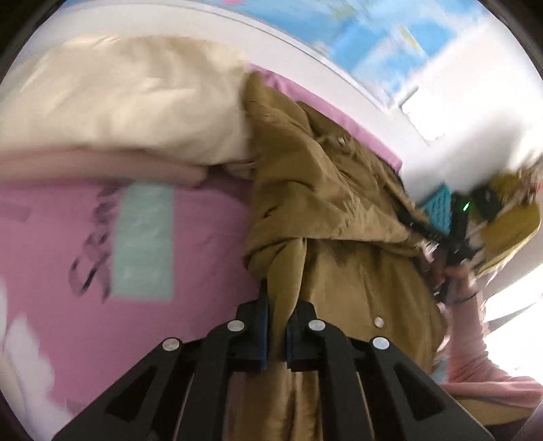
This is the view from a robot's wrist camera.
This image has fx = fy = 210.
Operator: For pixel 171,175 and the jacket seen at 322,189, whose distance to the camera is larger?
Robot: pixel 171,175
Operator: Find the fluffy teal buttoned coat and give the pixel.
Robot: not found
